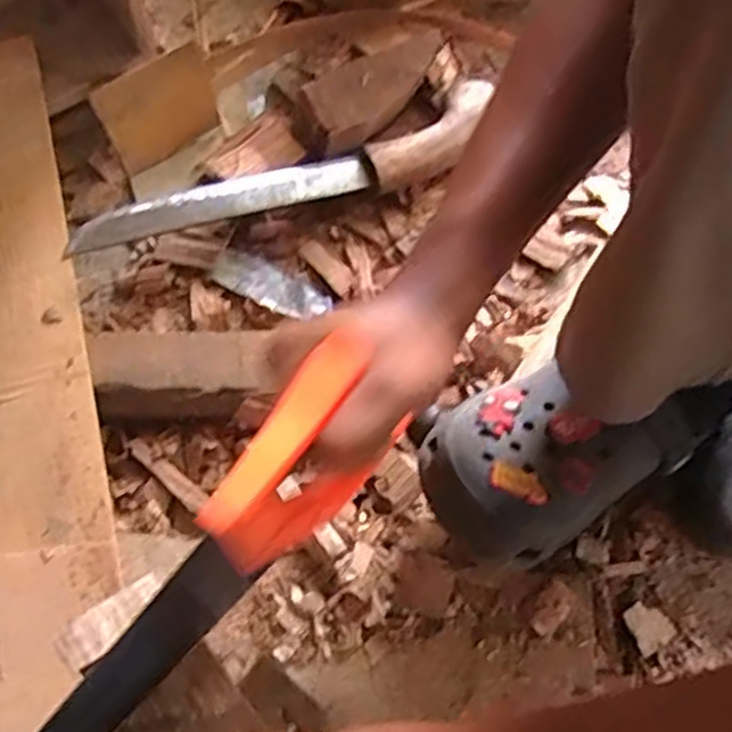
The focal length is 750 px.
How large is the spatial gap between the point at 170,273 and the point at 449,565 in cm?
30.1

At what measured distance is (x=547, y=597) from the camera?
48.3 cm

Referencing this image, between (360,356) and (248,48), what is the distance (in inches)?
15.73

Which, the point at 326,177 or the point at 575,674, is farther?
the point at 326,177

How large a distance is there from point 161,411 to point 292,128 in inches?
10.55

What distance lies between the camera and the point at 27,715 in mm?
406

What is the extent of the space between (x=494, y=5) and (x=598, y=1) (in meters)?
0.353

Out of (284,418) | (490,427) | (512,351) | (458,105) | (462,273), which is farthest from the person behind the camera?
(458,105)

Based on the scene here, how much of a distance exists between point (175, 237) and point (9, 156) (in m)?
0.136

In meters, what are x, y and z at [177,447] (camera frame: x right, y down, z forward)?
(-0.134, 0.058, 0.513)

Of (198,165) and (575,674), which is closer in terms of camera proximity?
(575,674)

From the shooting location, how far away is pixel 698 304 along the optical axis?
1.147ft

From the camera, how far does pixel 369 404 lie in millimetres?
329

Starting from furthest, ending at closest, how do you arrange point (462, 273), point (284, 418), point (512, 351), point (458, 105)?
1. point (458, 105)
2. point (512, 351)
3. point (462, 273)
4. point (284, 418)

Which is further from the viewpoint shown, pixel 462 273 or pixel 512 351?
pixel 512 351

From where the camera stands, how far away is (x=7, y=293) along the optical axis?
1.674 ft

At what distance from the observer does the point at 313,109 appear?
1.974 ft

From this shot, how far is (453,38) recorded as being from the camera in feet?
2.229

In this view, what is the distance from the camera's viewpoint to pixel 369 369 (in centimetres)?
33.4

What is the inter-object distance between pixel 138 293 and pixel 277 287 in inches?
4.20

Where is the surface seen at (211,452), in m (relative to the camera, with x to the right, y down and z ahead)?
(-0.110, 0.062, 0.516)

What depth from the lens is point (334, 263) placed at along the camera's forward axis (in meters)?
0.598

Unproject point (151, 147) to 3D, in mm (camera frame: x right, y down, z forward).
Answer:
(-175, -175, 613)
